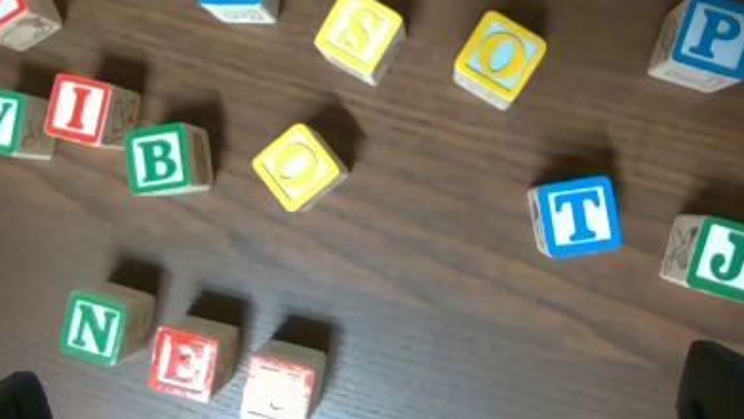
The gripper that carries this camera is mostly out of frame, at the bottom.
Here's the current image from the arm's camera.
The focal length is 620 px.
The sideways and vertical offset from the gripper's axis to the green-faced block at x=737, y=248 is 6.1 inches right and 2.1 inches down.
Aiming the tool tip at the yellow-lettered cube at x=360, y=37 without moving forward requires 0.2 inches right and 0.7 inches up.
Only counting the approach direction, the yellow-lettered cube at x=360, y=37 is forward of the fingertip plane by 8.0 inches.
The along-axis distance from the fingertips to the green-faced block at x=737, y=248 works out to 5.6 inches.
